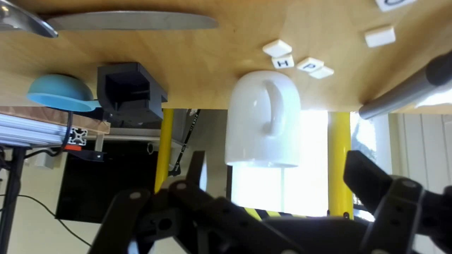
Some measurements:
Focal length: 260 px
Determine the physical width of the white cup at pixel (262, 129). No need to be exact. Answer in a sentence.
The real width of the white cup at pixel (262, 129) is roughly 75mm.
Checking: how far is the white cup at pixel (262, 129) from my camera right now? No need to be exact. Answer in a sentence.
From where the picture was taken, the white cup at pixel (262, 129) is about 250mm away.
